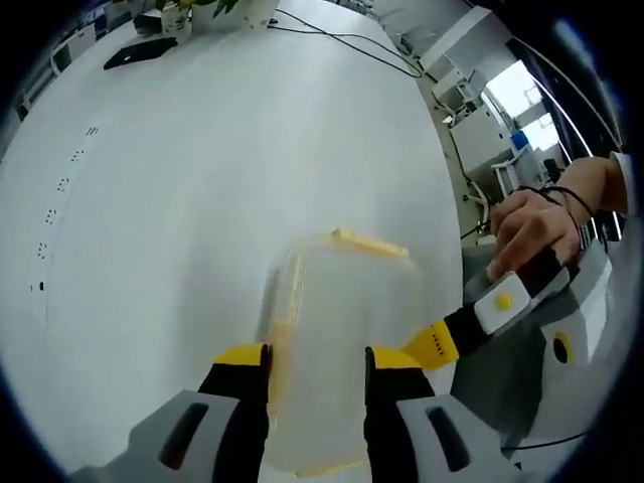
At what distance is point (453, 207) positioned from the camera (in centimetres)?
32.0

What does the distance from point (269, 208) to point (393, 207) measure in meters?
0.156

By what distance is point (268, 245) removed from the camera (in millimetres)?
187

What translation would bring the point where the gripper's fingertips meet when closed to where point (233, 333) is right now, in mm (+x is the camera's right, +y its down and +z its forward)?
(-68, 20, 34)

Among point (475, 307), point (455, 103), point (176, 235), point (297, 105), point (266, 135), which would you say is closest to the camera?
point (475, 307)

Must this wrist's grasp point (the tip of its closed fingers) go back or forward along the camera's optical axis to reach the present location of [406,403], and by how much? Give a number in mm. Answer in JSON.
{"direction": "back", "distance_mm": 73}

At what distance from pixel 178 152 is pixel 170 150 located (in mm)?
11

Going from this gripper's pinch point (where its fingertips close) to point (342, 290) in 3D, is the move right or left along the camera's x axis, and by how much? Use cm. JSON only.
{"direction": "right", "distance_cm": 2.6}

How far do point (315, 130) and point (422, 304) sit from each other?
258 mm

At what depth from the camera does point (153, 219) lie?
0.493 feet

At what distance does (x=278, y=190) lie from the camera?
203mm

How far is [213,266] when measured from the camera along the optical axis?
0.541 ft

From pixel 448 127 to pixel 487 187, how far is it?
1052mm

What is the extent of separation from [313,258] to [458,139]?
2949 mm

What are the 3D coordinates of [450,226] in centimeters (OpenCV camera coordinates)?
(21.6, -3.6, 30.1)

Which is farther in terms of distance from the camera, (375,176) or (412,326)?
(375,176)

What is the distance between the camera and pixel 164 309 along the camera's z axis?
0.139m

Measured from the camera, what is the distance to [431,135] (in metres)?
0.363

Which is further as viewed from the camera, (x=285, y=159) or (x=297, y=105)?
(x=297, y=105)

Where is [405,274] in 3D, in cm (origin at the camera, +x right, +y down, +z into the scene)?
(10.3, 3.0, 23.9)

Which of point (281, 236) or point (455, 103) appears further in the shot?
point (455, 103)

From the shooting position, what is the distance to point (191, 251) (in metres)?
0.160

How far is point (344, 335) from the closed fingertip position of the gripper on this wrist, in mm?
81

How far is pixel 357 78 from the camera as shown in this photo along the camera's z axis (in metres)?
0.322

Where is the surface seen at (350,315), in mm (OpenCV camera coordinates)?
(31, 65, 200)

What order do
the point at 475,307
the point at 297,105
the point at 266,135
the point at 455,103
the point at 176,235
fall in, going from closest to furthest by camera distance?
the point at 475,307 → the point at 176,235 → the point at 266,135 → the point at 297,105 → the point at 455,103

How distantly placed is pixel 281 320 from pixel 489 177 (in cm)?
275.4
